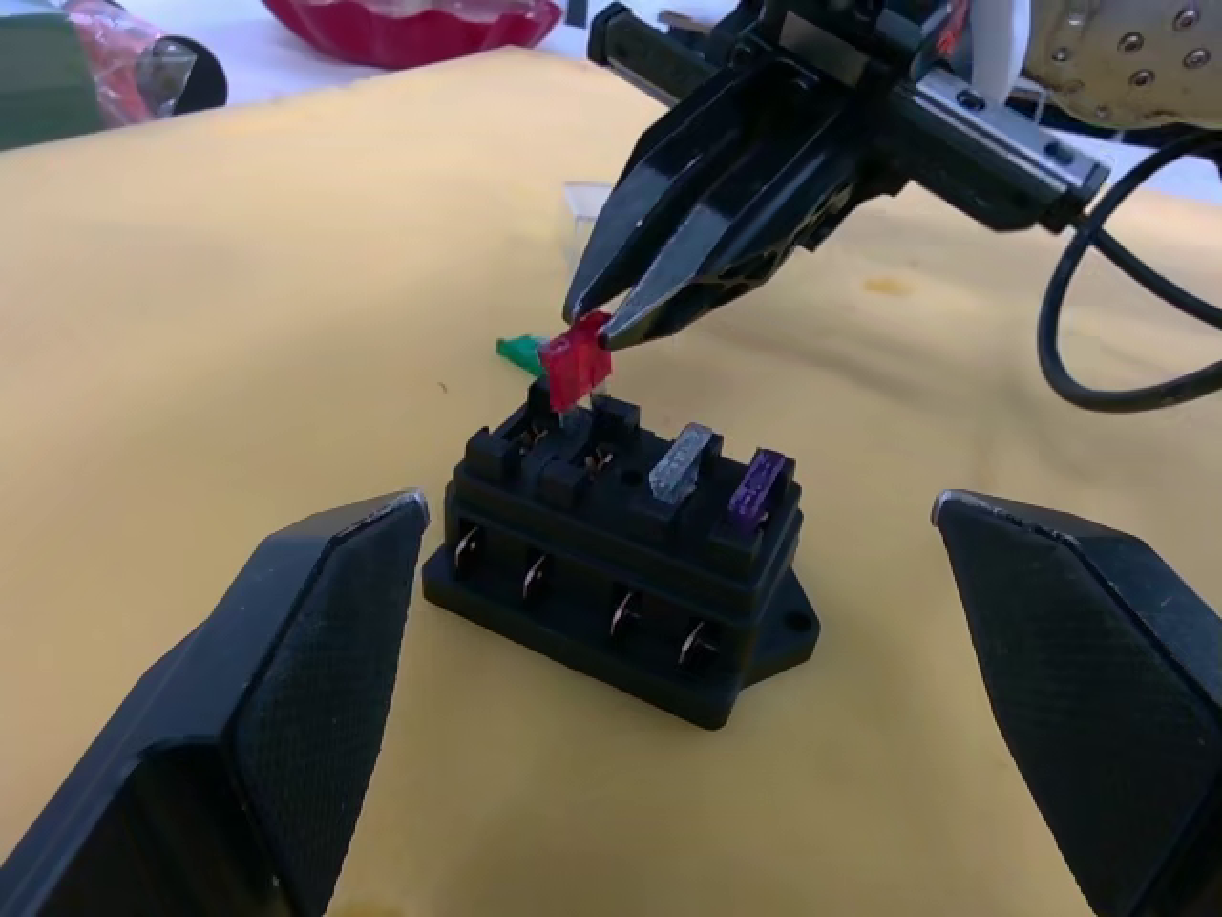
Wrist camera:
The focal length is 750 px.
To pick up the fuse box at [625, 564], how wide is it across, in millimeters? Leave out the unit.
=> 49
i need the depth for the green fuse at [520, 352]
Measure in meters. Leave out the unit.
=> 0.225
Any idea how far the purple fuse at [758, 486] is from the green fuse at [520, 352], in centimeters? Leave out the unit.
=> 11.2
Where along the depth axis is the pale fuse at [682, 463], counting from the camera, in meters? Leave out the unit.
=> 0.137
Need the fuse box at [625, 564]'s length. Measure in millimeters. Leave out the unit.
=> 77
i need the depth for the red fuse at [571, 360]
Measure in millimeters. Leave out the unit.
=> 142
